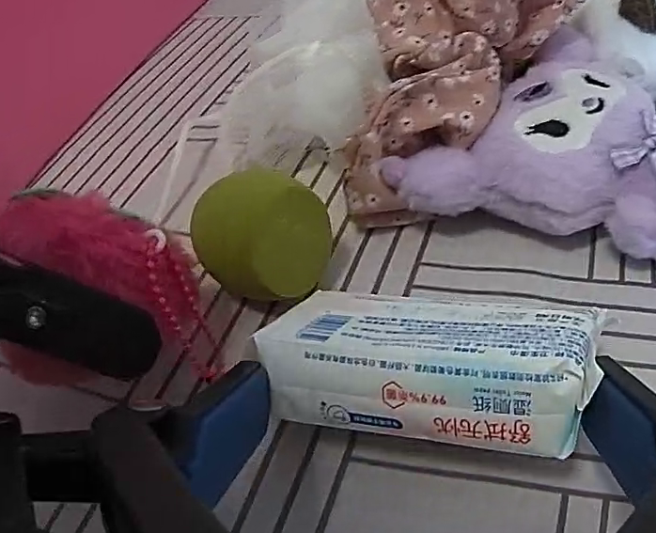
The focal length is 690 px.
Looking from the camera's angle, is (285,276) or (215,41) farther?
(215,41)

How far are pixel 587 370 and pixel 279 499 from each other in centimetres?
8.4

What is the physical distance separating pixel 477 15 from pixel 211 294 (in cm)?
12.6

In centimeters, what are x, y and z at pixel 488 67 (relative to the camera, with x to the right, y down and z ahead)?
(5.3, -6.7, 22.4)

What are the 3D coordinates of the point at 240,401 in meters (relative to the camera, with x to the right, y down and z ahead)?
(-0.017, 0.026, 0.132)

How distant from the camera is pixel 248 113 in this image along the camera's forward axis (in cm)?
26.6

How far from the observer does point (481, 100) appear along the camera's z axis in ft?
0.714

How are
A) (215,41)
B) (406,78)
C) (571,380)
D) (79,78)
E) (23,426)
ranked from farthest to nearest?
(215,41)
(79,78)
(406,78)
(23,426)
(571,380)

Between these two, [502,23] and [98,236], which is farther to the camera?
[502,23]

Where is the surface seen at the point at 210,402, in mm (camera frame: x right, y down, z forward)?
(-21, 24, 123)

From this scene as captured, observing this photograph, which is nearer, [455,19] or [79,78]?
[455,19]

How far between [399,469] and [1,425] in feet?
0.348

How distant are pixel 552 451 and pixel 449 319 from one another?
3.5 cm

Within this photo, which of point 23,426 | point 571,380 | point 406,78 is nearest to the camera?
point 571,380

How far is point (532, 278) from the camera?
20.9 cm

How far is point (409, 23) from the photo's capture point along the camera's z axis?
8.92 inches

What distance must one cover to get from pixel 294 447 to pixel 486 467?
0.050 metres

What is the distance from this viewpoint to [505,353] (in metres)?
0.131

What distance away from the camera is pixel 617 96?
21.3 cm

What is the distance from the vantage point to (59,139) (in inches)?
12.74

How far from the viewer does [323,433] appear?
18.2 centimetres

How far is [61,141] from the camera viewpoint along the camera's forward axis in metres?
0.324

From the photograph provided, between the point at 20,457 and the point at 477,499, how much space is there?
0.363ft
